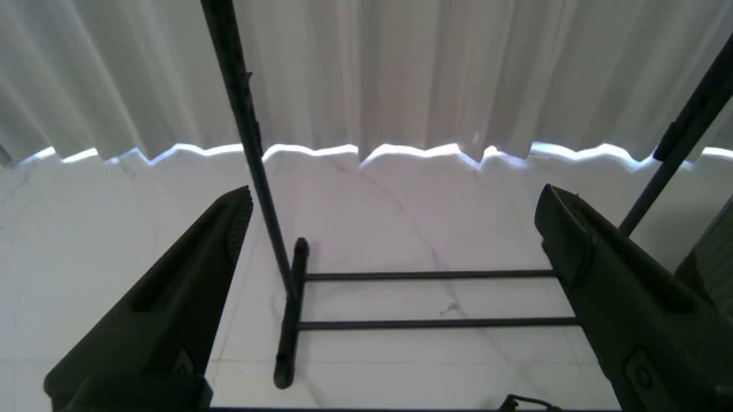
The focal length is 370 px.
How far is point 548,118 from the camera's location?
4.268 feet

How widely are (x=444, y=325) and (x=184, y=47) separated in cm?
112.7

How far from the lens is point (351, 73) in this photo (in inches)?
46.91

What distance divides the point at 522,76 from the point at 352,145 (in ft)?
2.05

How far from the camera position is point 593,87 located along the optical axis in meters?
1.21

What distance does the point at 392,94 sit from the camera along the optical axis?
1.27m

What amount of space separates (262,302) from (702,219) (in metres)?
1.35

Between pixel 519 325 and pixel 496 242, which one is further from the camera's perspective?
pixel 496 242

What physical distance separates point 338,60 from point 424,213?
0.57m

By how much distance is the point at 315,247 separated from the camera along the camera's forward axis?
1092mm

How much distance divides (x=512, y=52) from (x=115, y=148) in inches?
56.48

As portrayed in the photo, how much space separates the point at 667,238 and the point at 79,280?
1696 millimetres

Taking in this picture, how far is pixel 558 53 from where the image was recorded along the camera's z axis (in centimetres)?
111.5

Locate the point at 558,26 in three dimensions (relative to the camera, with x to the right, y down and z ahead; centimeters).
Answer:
(56.1, -52.1, 107.3)

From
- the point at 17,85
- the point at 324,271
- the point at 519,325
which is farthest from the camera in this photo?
the point at 17,85

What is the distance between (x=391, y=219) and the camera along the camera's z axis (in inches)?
46.12

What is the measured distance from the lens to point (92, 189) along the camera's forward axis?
1.29 meters

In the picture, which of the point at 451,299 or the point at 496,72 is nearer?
the point at 451,299

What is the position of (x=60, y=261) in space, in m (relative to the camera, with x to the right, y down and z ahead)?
(-0.886, 0.162, 1.063)

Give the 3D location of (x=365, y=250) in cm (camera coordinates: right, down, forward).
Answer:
(0.2, 12.9, 108.2)

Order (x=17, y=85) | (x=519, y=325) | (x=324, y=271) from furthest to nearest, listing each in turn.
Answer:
1. (x=17, y=85)
2. (x=324, y=271)
3. (x=519, y=325)

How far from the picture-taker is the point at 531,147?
138.1 cm
